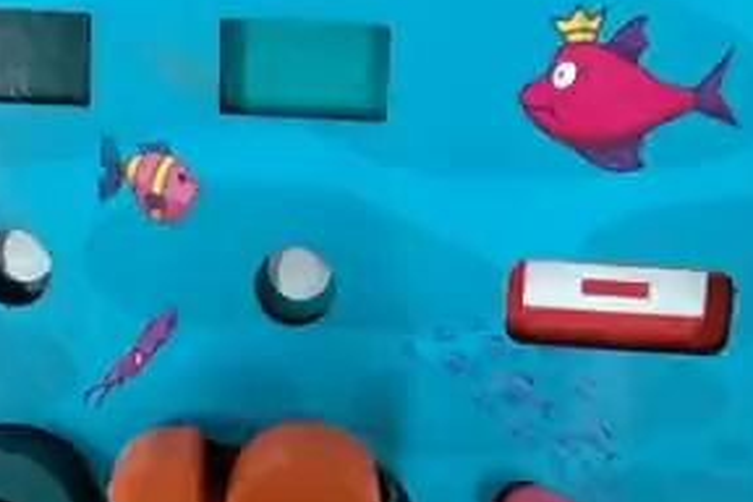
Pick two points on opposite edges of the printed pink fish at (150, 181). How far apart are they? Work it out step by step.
True size ≈ 1.5 cm
Edges: (101, 175), (197, 187)
Size in the image = √((197 - 101)² + (187 - 175)²) = 97 px
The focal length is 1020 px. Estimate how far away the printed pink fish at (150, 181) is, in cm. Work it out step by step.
Distance from the camera = focal length × true size / size in the image = 1020 × 1.5 / 97 = 15.8 cm
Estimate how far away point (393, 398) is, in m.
0.16
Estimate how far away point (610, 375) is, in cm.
15.5
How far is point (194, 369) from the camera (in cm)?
15.9
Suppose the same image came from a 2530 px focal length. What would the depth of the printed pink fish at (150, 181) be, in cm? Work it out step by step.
Distance from the camera = focal length × true size / size in the image = 2530 × 1.5 / 97 = 39.1 cm
